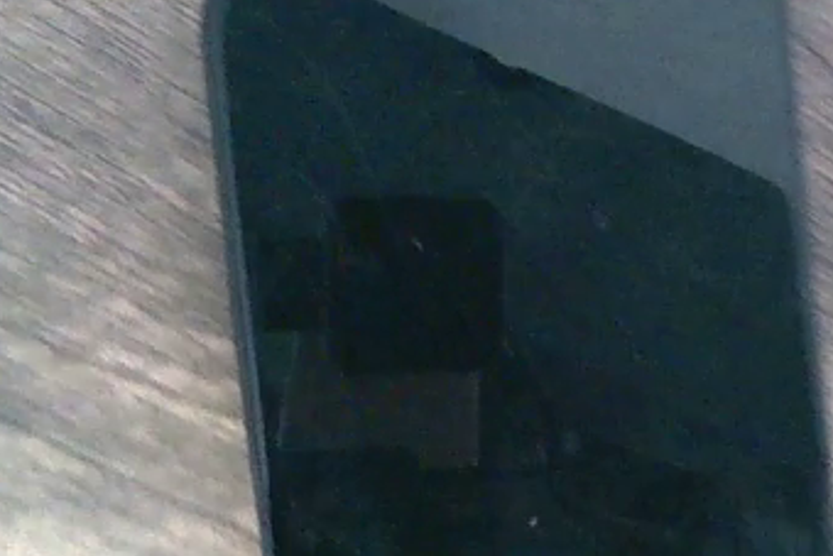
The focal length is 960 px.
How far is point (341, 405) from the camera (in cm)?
11.7
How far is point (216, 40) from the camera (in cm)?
11.6
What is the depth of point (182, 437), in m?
0.121
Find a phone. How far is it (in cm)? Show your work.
Position in the image: (505, 135)
Edges: (251, 436), (817, 385)
Size in the image = sqrt((817 - 251)^2 + (436 - 385)^2) = 568 px
Real size: about 7.2 cm
Distance from the camera = focal length * real size / size in the image = 960 * 7.2 / 568 = 12.2 cm
